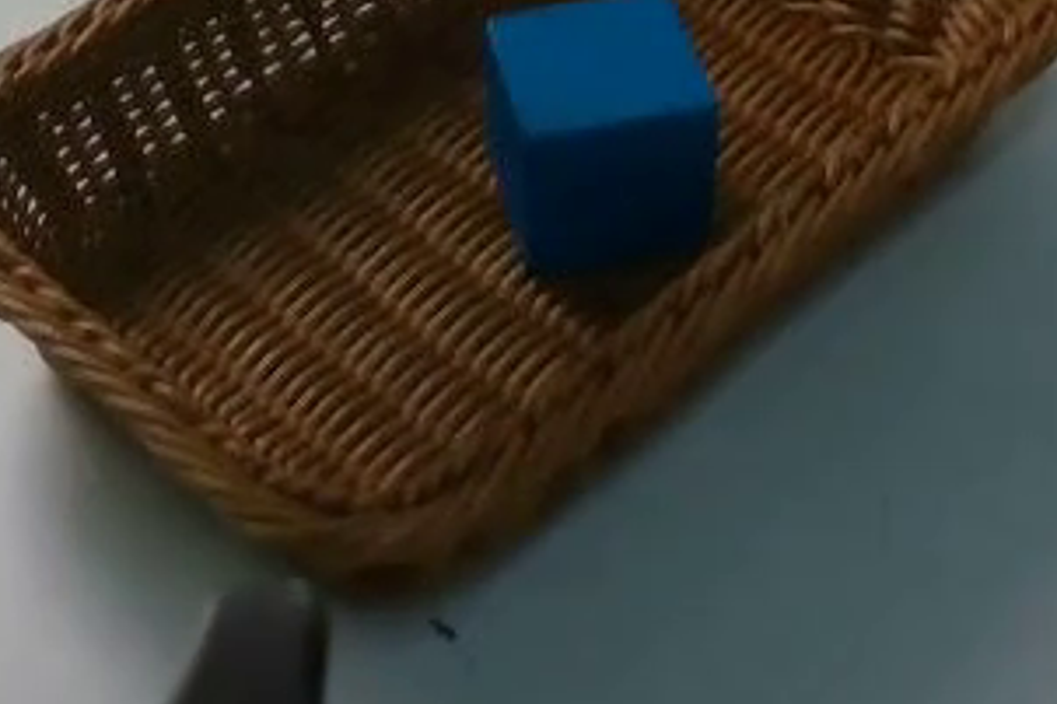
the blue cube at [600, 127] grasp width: 6 centimetres
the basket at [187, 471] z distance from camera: 46 centimetres
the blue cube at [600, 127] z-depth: 53 centimetres
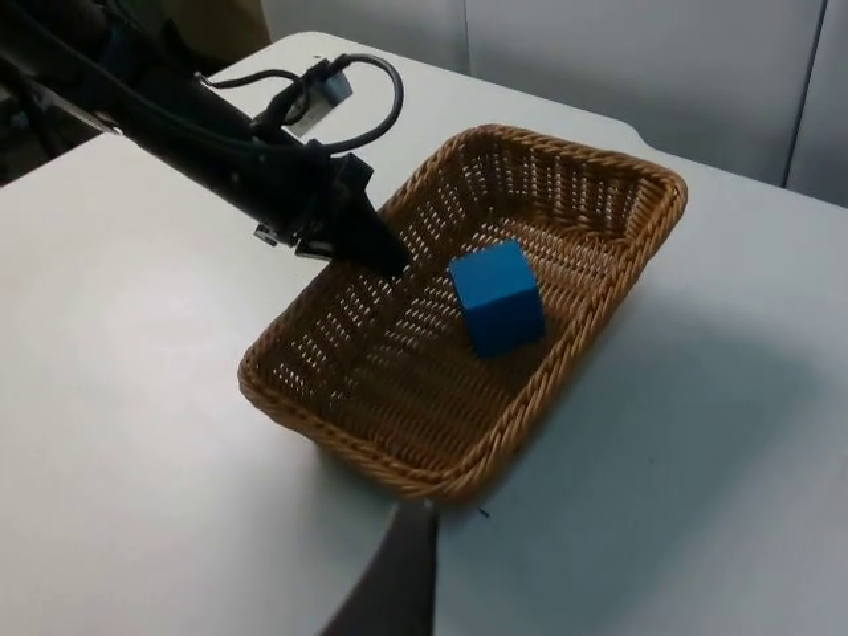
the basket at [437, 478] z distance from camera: 44 centimetres
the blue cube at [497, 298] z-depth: 54 centimetres
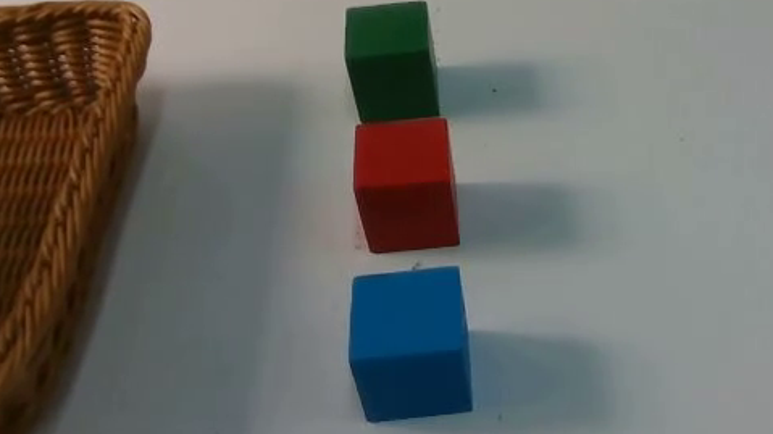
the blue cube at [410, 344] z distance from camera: 41 centimetres
